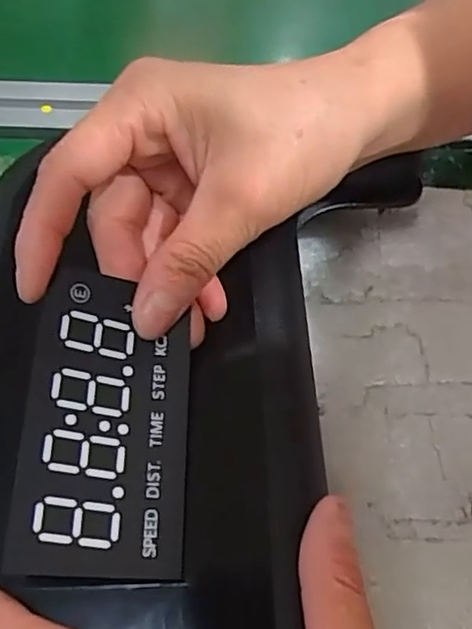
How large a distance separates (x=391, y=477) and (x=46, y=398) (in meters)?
0.137

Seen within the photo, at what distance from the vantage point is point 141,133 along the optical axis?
0.202 meters

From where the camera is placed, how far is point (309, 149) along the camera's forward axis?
8.18 inches

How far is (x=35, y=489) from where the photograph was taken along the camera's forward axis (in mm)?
183

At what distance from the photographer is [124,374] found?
206mm

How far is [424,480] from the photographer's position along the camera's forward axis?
0.251 m

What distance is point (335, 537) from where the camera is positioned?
18.8 centimetres

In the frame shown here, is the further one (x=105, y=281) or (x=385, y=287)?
(x=385, y=287)

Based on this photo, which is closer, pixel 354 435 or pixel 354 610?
pixel 354 610

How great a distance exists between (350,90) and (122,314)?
0.108 m

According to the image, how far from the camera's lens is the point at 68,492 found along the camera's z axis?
186 mm

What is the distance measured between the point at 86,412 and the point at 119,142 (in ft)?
0.279

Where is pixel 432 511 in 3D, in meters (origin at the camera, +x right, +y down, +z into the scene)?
(0.074, 0.074, 0.246)

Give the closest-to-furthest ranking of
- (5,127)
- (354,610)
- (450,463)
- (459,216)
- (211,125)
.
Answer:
(354,610) → (211,125) → (450,463) → (459,216) → (5,127)

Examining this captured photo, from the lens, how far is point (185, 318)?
0.217 meters

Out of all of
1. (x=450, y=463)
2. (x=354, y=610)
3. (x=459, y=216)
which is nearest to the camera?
(x=354, y=610)

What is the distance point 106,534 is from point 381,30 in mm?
205

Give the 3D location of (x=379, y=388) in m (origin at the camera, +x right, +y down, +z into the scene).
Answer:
(0.060, 0.031, 0.273)

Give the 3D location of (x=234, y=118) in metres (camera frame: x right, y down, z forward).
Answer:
(-0.001, -0.063, 0.203)

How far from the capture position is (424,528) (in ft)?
0.800

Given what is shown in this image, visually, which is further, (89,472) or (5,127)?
(5,127)

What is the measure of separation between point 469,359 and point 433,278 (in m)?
0.047

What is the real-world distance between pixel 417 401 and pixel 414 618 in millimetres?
81
